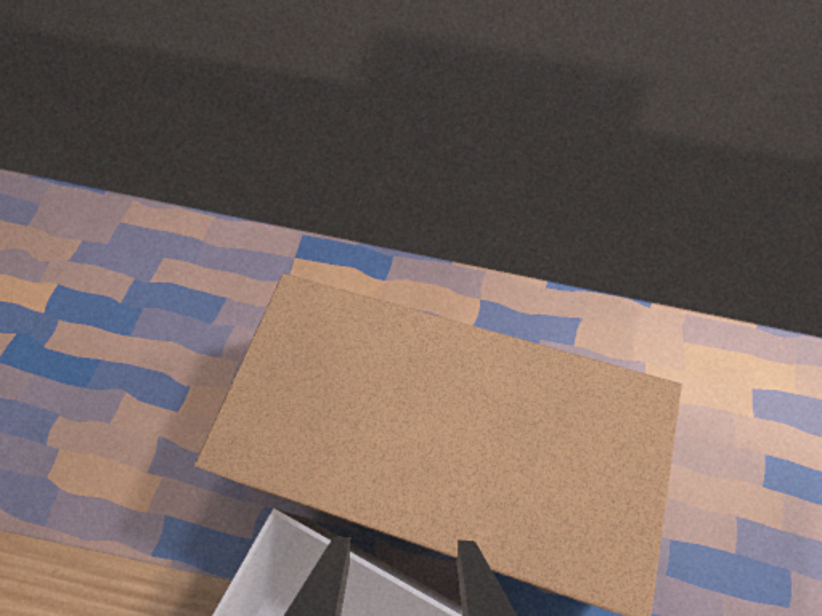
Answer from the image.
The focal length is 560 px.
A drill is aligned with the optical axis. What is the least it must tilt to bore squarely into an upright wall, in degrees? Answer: 66
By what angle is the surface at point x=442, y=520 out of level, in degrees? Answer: 0
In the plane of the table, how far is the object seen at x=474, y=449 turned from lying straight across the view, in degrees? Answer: 18
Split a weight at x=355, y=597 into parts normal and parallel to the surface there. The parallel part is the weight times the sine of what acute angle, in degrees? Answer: 0
